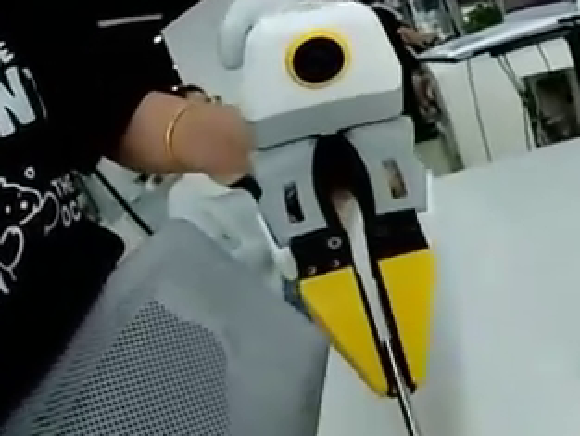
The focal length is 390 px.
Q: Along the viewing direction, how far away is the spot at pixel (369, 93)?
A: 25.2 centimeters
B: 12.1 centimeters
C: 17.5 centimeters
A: C
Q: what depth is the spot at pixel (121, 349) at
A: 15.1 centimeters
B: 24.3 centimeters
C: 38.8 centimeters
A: B
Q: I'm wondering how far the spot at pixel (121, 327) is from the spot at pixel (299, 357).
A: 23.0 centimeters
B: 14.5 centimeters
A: B
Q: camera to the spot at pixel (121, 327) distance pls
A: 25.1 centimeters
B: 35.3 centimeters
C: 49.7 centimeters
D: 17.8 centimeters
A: A
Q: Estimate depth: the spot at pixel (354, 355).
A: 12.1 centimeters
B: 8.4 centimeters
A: A
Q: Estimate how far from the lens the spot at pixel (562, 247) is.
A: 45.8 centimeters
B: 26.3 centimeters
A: B
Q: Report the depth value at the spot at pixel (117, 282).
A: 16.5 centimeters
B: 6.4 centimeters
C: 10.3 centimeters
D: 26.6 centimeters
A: D
